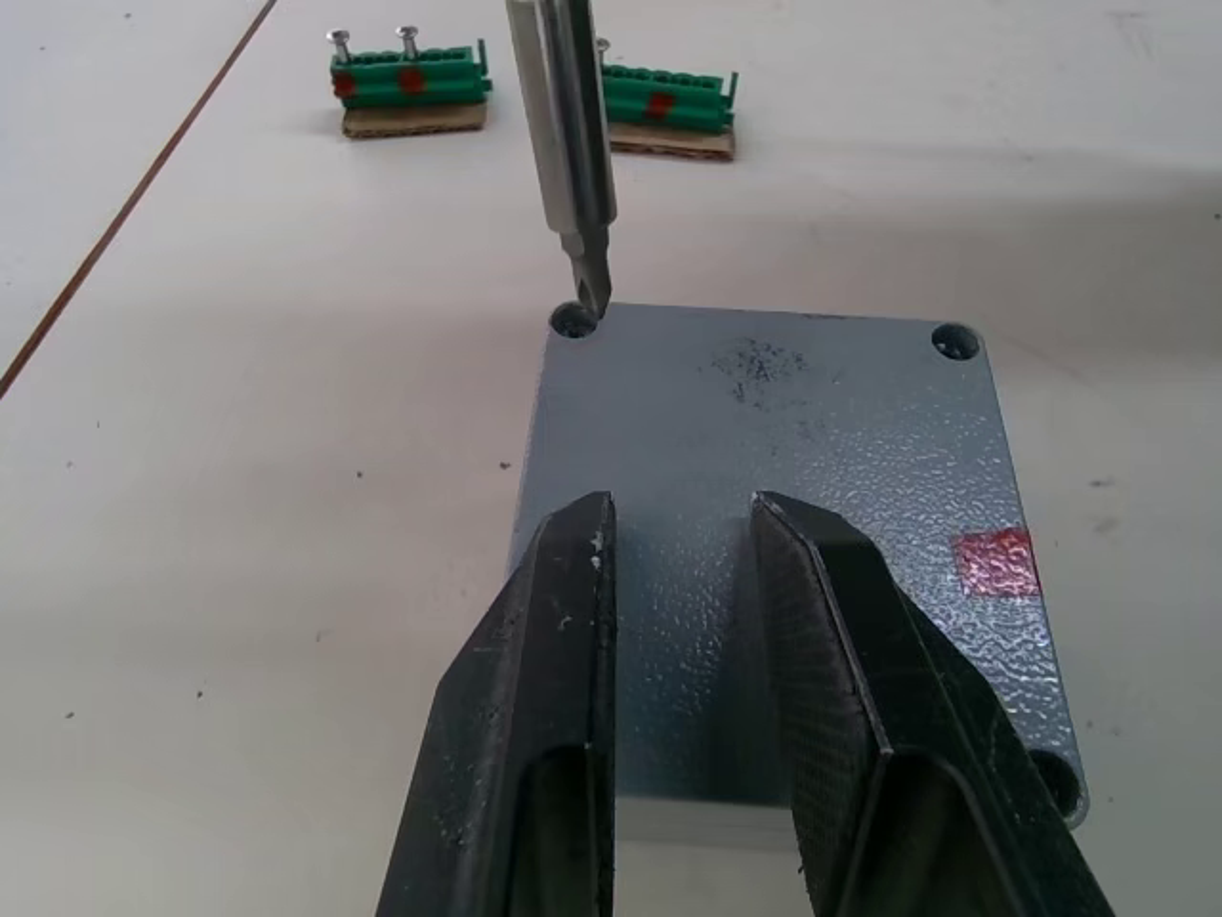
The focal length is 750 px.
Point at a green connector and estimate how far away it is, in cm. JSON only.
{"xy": [642, 96], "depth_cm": 21.9}
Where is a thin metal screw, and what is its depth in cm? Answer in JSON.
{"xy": [337, 37], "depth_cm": 21.4}
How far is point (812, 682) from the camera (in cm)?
7.1
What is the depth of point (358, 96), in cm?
22.3
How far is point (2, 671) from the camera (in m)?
0.144
